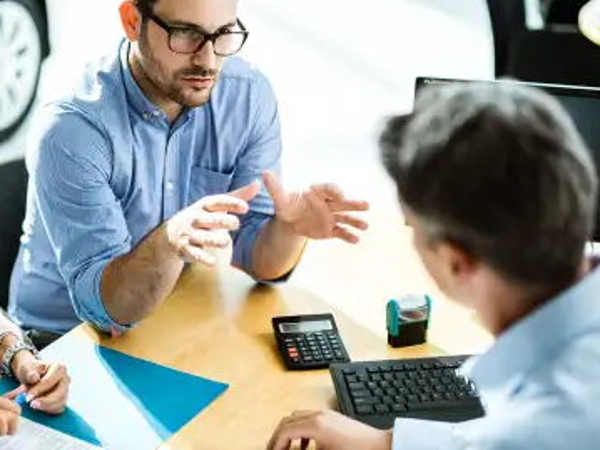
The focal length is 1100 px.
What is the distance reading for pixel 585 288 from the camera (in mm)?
1286

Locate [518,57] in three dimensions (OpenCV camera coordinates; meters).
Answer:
(0.80, -0.61, 4.04)

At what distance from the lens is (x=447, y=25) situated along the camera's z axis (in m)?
5.85

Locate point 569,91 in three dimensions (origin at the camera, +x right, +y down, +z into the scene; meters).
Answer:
(0.54, -0.27, 2.25)

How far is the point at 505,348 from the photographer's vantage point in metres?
1.31

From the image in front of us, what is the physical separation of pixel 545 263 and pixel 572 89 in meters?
1.07

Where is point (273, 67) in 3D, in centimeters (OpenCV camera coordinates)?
(-13, -77, 534)

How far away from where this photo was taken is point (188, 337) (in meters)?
2.07

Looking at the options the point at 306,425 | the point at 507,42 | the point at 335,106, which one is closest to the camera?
the point at 306,425

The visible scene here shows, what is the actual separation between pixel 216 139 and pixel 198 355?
1.86 ft

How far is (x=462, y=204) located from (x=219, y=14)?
1070 millimetres

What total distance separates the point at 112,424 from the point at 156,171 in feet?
2.23

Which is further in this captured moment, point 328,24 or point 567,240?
point 328,24

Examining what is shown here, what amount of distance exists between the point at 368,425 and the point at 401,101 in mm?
3362

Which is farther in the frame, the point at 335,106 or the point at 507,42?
the point at 335,106

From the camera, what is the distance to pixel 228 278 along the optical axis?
7.52 ft

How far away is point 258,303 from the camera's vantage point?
2.19 metres

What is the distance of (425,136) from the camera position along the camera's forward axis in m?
1.28

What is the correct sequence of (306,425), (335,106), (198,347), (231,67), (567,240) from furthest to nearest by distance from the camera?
(335,106) → (231,67) → (198,347) → (306,425) → (567,240)

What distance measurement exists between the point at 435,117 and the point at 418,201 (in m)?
0.10

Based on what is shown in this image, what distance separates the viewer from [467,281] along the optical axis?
1.33 meters

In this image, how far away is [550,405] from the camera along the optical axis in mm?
1237

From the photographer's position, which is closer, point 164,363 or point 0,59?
point 164,363
